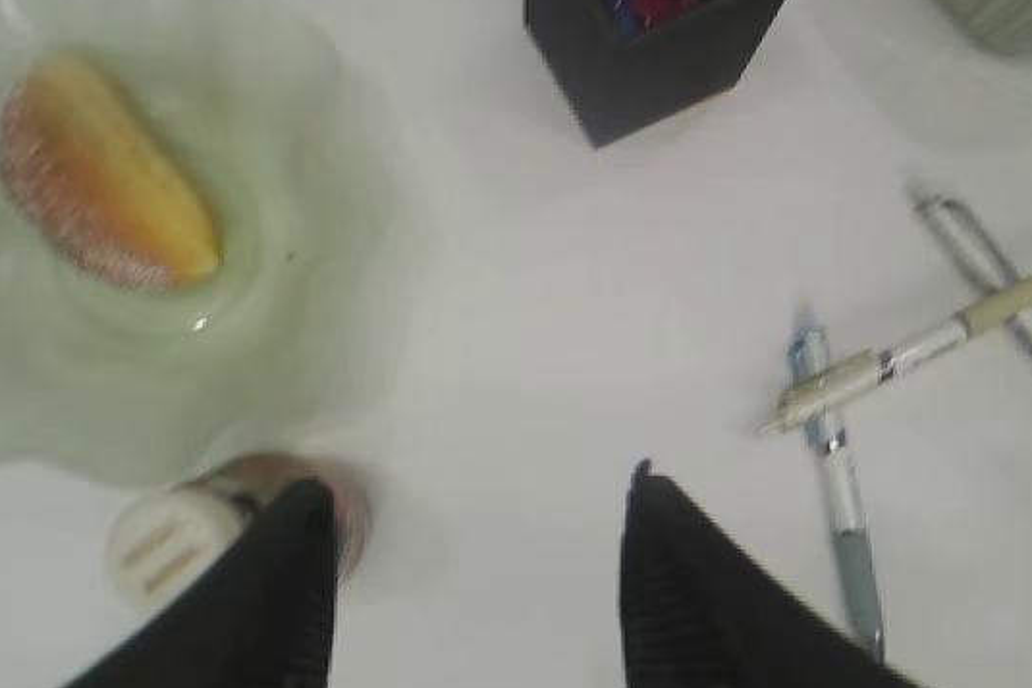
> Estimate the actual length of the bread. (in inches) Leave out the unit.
4.0
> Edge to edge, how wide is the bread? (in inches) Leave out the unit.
2.2
